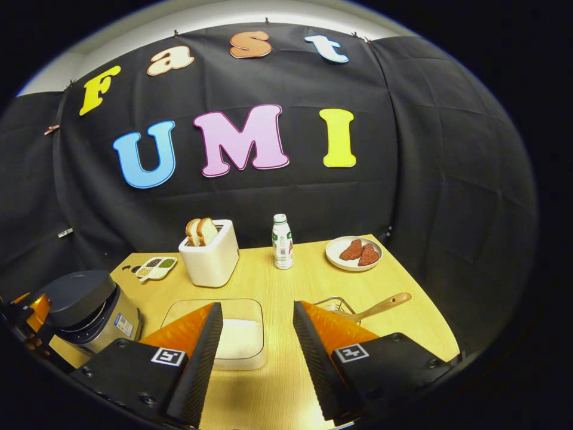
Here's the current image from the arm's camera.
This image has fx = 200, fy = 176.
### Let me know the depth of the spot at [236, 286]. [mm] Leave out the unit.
546

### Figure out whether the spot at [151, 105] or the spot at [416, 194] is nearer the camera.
spot at [151, 105]

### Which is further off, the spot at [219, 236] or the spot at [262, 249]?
spot at [262, 249]

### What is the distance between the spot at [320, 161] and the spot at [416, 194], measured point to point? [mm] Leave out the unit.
530

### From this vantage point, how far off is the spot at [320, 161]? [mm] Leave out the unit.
807

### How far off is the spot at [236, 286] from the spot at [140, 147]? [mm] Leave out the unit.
770

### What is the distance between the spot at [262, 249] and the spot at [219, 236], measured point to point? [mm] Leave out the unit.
252

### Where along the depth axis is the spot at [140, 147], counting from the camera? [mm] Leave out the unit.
610

